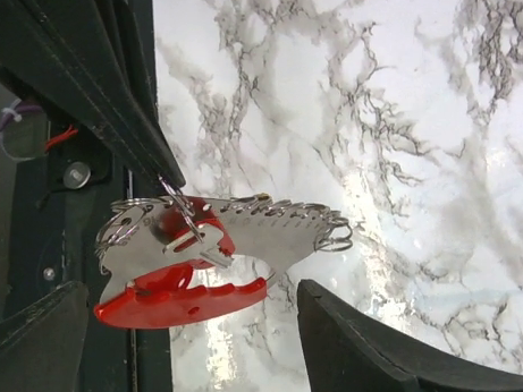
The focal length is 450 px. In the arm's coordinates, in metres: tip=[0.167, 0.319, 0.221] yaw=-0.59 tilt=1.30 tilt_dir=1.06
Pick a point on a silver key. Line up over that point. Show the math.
Silver key: at (207, 249)
Spot straight below the gripper: (272, 366)
Gap right in the picture: about 0.000 m
Gap up in the picture: about 0.023 m
Picture right, in the arm's axes = (cos(yaw), sin(yaw)) = (cos(-0.59), sin(-0.59)) = (0.831, -0.556)
Picture up, in the arm's axes = (-sin(yaw), cos(yaw)) = (0.556, 0.831)
Move = gap right * picture right + gap up * picture up = 0.000 * (0.831, -0.556) + 0.023 * (0.556, 0.831) = (0.013, 0.019) m
Goal = tip + move = (0.167, 0.319) + (0.013, 0.019) = (0.180, 0.338) m
Length of the move = sqrt(0.013^2 + 0.019^2) = 0.023 m
Lined up already (within 0.02 m)? 0.023 >= 0.02, so no
